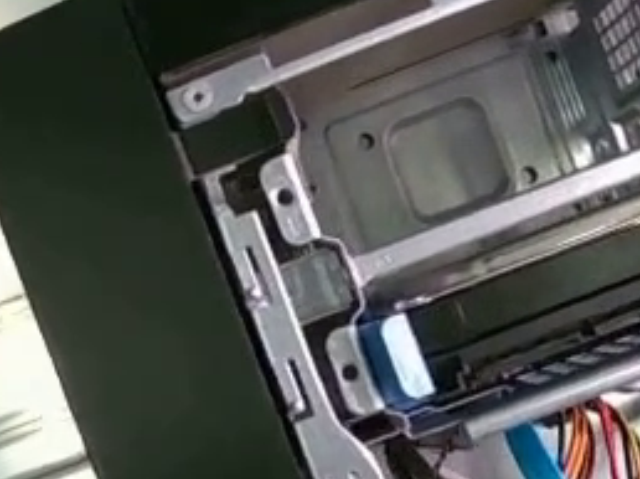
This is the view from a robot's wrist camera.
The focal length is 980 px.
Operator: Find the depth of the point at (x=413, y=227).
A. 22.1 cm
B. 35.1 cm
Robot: B
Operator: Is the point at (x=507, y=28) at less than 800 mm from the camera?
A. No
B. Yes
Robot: B
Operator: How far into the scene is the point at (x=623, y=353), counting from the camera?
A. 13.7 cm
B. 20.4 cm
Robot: B
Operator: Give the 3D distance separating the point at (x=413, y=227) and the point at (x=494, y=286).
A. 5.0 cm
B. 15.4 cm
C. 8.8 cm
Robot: B
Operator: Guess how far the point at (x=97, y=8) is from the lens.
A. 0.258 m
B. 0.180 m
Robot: B
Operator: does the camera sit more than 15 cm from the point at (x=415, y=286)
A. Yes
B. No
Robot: A
